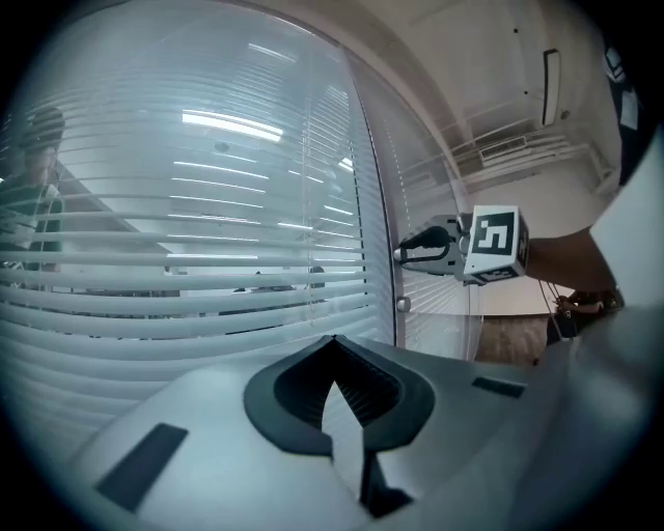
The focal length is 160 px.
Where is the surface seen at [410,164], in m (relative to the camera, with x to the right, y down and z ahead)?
(0.287, -0.365, 0.480)

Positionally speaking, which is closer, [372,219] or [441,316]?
[372,219]

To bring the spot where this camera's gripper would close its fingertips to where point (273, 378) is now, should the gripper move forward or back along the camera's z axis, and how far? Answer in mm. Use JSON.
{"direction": "back", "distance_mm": 53}

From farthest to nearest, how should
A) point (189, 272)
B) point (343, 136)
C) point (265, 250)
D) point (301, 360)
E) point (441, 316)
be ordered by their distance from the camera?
point (441, 316), point (343, 136), point (265, 250), point (189, 272), point (301, 360)

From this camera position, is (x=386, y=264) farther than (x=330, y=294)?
Yes

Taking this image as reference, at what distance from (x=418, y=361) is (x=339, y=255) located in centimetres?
17.4

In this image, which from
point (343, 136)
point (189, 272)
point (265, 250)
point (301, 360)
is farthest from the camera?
point (343, 136)

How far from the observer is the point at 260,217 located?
0.535ft

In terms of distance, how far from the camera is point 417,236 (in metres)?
0.258

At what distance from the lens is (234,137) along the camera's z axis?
0.476 ft

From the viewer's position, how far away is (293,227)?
0.186 m

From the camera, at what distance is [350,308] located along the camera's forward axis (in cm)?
22.2

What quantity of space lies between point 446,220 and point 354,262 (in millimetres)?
170

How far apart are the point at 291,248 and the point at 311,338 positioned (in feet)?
0.369

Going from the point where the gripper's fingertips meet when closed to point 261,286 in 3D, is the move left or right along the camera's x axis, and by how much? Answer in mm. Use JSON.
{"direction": "left", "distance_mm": 82}

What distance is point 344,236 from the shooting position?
0.233 metres

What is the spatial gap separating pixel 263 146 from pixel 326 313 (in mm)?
237

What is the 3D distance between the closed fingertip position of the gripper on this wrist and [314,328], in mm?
85

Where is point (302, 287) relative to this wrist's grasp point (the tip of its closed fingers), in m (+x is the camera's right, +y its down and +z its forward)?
(-0.043, -0.025, 0.074)

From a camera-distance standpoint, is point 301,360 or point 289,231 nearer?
point 301,360

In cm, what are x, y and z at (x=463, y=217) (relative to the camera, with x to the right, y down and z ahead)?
(19.1, -6.8, 18.4)

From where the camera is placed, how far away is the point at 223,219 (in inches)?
5.46

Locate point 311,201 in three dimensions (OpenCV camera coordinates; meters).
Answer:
(-0.028, -0.086, 0.206)

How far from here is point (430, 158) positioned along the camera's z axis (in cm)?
68.8

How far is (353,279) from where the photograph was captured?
23.1cm

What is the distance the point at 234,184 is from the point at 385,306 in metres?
0.287

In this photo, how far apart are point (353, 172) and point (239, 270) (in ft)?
0.818
